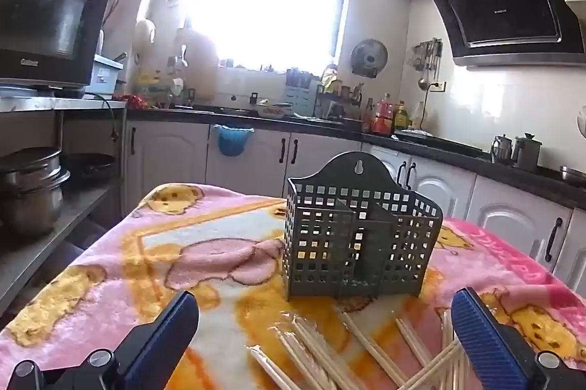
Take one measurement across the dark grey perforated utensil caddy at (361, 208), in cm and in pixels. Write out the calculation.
Actual size: about 17.5 cm
Opposite edges: (361, 152), (363, 295)
Size in the image = sqrt((363 - 361)^2 + (295 - 152)^2) = 143 px
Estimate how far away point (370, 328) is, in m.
0.298
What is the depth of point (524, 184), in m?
0.770
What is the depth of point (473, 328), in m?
0.091
